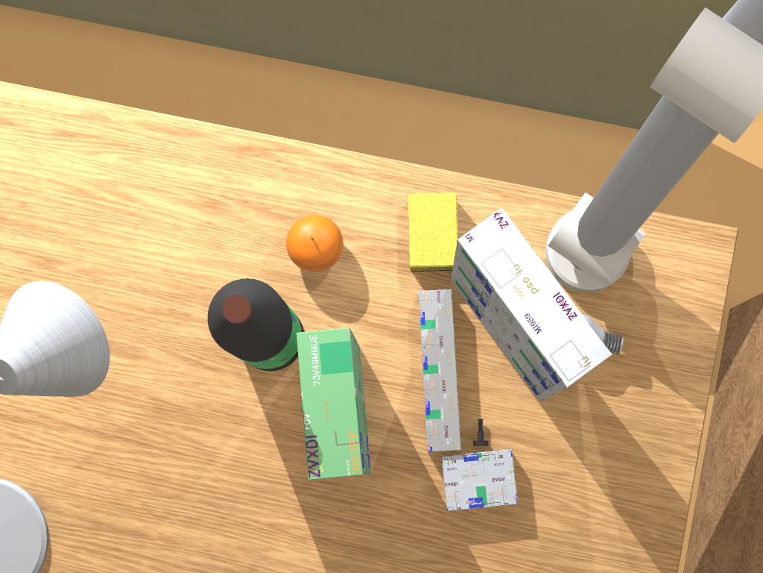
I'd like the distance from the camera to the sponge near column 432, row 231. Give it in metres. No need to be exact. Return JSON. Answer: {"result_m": 1.6}
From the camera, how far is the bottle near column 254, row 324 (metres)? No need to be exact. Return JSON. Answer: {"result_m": 1.4}
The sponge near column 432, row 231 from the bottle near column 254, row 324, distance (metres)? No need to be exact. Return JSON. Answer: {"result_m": 0.3}
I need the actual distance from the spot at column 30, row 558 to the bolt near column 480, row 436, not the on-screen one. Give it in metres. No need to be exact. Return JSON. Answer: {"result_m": 0.6}
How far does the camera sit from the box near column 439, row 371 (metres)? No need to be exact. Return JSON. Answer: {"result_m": 1.6}
